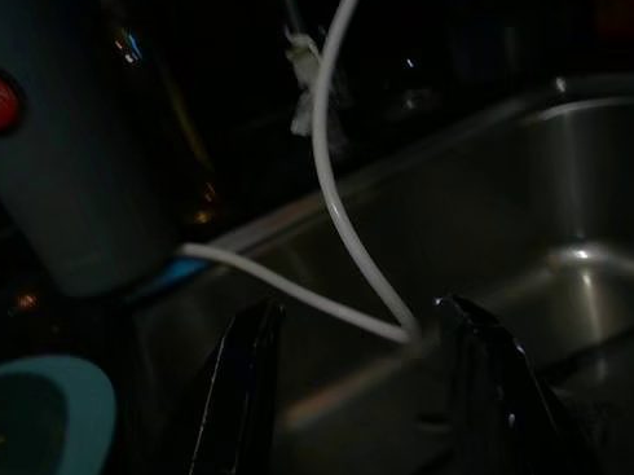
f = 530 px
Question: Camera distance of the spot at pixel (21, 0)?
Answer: The distance from the camera to the spot at pixel (21, 0) is 0.346m.

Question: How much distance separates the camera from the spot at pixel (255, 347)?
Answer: Along the camera's viewing axis, the spot at pixel (255, 347) is 0.085m out.

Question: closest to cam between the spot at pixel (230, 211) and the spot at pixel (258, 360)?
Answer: Looking at the spot at pixel (230, 211) and the spot at pixel (258, 360), what sits nearer the lens is the spot at pixel (258, 360).

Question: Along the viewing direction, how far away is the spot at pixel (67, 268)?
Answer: The spot at pixel (67, 268) lies at roughly 0.407m from the camera.

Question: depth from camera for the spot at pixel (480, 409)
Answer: The range from the camera to the spot at pixel (480, 409) is 0.080m.

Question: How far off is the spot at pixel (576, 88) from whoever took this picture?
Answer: The camera depth at the spot at pixel (576, 88) is 0.571m.

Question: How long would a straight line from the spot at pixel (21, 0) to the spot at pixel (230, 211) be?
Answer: The spot at pixel (230, 211) lies at a distance from the spot at pixel (21, 0) of about 0.229m.

